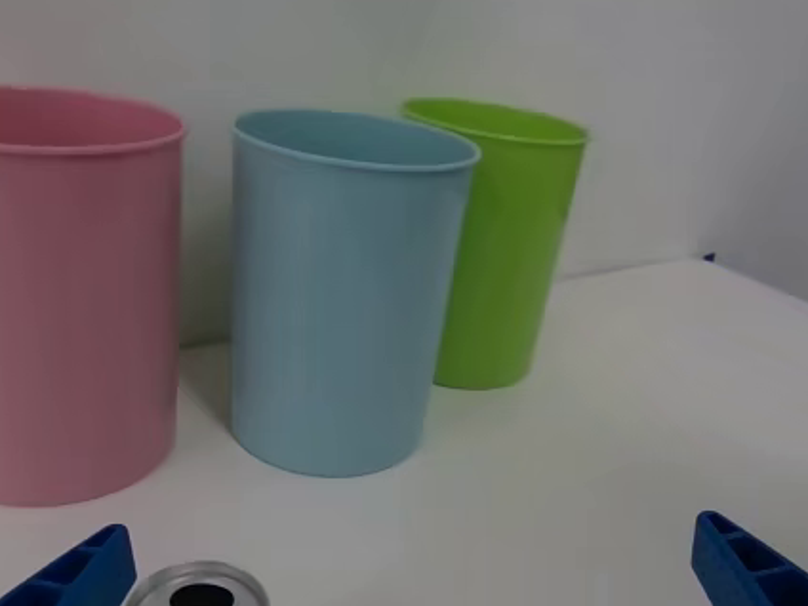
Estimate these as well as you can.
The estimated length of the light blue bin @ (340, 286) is 268 millimetres.
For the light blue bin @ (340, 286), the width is 142 millimetres.
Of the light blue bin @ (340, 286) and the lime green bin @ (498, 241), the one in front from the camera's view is the light blue bin.
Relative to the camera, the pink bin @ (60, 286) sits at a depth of 402 millimetres.
